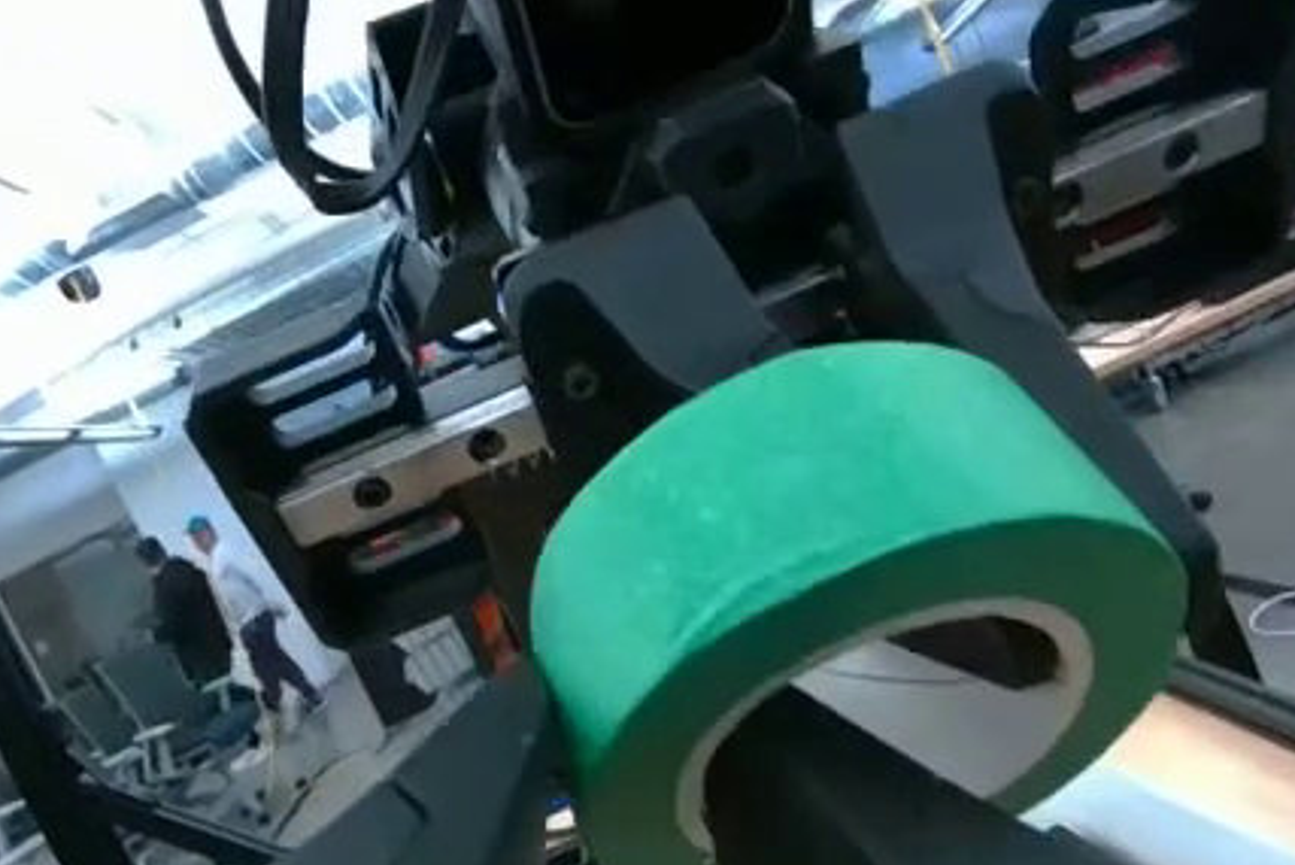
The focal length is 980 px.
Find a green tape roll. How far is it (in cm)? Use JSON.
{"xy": [862, 499], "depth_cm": 8.4}
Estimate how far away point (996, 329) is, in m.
0.129
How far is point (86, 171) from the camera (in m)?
4.204
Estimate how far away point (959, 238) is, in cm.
13.9
